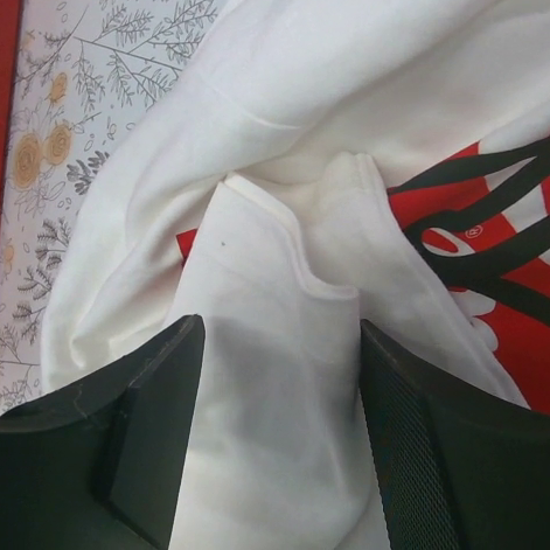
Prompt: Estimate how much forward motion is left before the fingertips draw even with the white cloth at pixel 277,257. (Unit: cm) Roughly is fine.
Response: around 2 centimetres

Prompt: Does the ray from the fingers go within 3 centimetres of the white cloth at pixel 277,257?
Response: yes

